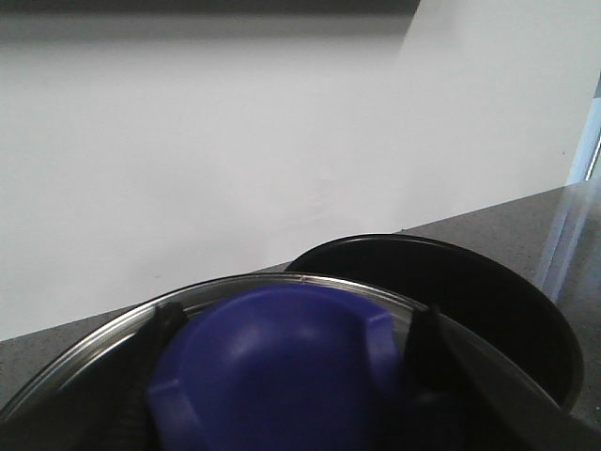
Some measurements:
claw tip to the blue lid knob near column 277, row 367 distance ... 20 mm
